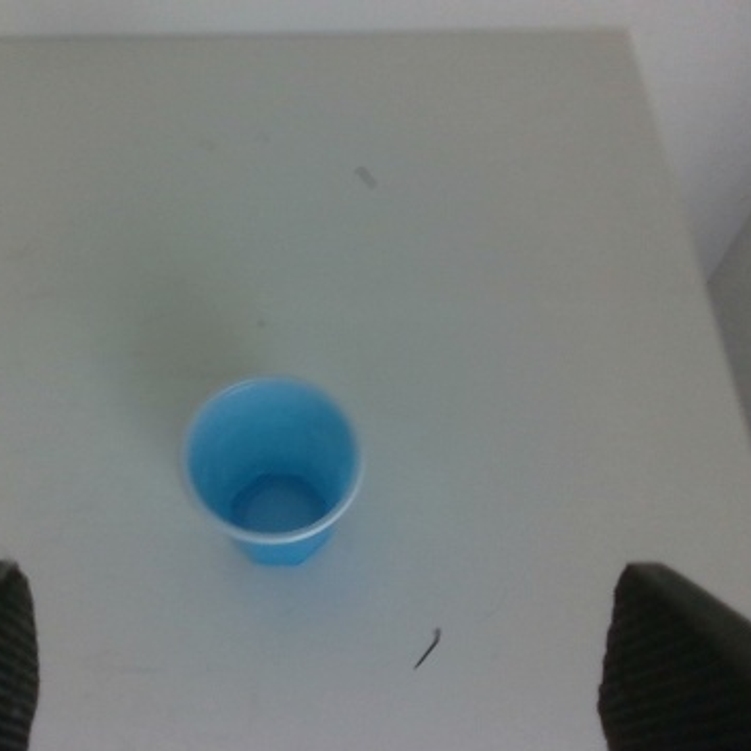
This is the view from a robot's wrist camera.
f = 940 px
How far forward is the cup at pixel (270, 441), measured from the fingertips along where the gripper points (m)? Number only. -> 0.275
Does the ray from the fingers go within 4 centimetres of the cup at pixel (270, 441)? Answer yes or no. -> no
